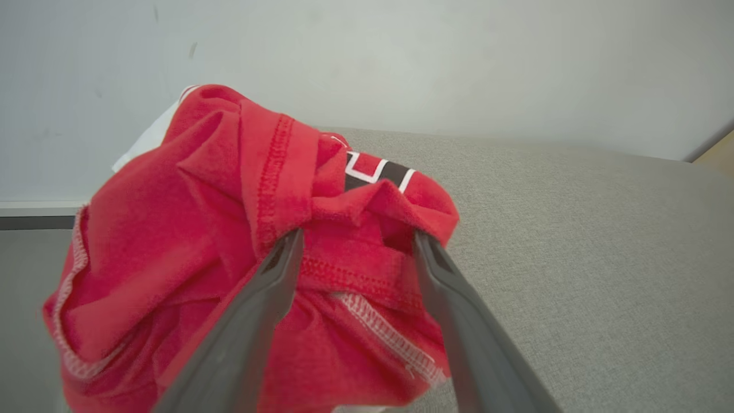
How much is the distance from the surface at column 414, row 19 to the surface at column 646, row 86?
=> 0.413 m
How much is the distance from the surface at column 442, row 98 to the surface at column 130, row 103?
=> 0.432 m
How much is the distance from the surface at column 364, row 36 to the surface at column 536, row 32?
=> 0.226 m
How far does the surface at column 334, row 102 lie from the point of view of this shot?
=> 0.399 m
